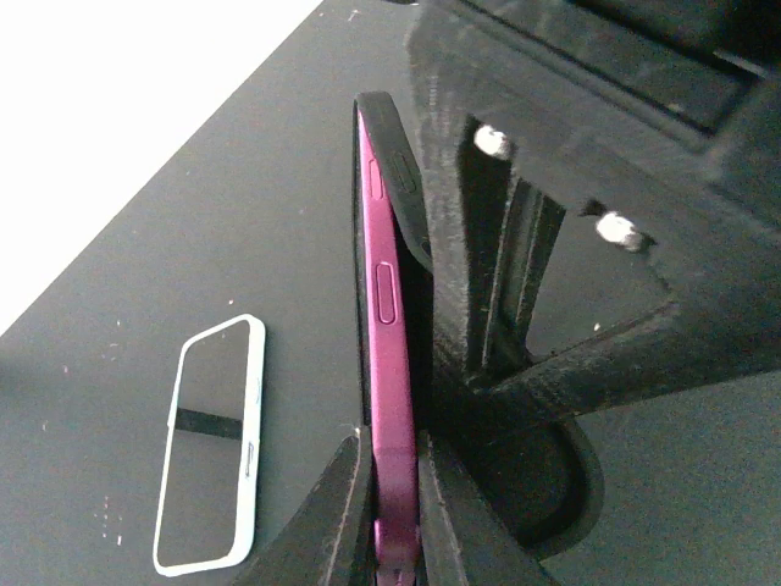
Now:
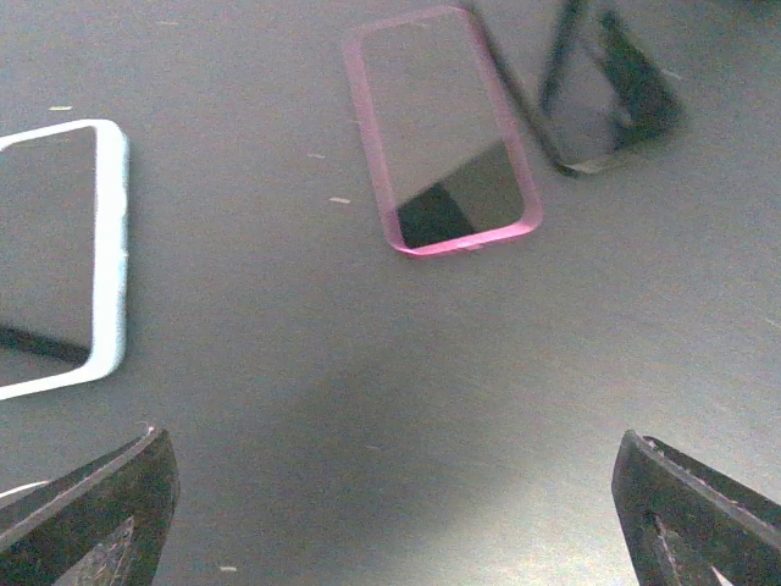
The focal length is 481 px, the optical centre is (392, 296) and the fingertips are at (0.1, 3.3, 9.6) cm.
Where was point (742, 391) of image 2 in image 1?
out of view
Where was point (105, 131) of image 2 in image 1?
[253, 323]
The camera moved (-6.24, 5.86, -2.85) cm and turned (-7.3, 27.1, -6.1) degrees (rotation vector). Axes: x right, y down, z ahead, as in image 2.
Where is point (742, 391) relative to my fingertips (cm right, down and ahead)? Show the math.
In image 1: out of view, so can't triangulate
Depth by eye ≈ 20.2 cm
Right of the camera ≈ 15.0 cm
Down from the camera ≈ 4.0 cm
Offset = (right, down, depth) − fingertips = (15.0, 4.0, 20.2) − (0.1, 3.3, 9.6) = (14.9, 0.7, 10.6) cm
Would closing now pinch that exact spot? no
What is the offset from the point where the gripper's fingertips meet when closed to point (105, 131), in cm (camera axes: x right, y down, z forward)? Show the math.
In image 1: (253, 323)
Lens distortion: small
Corrected for the turn = (253, 323) rotated by (7.3, -27.1, 6.1) degrees = (-60, 224)
Parallax in x = -60 − 105 = -165 px
Pixels from centre = -60 − 392 = -452 px
Depth = (focal length × move right − pixels from centre × move ahead) / parallax = (481 × (-6.24) − (-452) × (-2.85)) / (-165) = (-3001.44 − 1288.2) / (-165) = -4289.64 / (-165) = 26.0 cm
Right of the camera ≈ -15.7 cm
Down from the camera ≈ -9.1 cm
Offset = (right, down, depth) − fingertips = (-15.7, -9.1, 26.0) − (0.1, 3.3, 9.6) = (-15.8, -12.4, 16.4) cm
Would closing now pinch that exact spot? no
